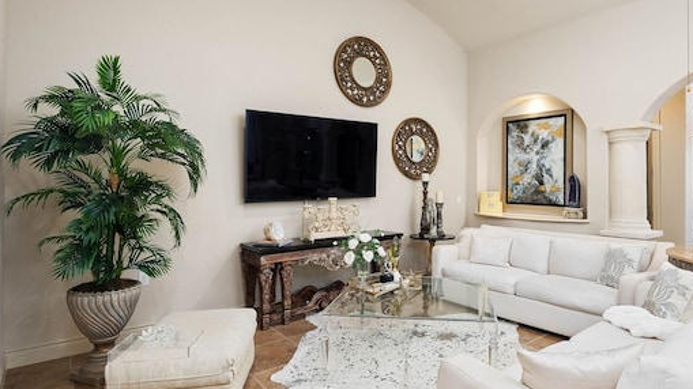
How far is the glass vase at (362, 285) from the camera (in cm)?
306.7
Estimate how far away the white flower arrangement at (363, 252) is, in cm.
304.7
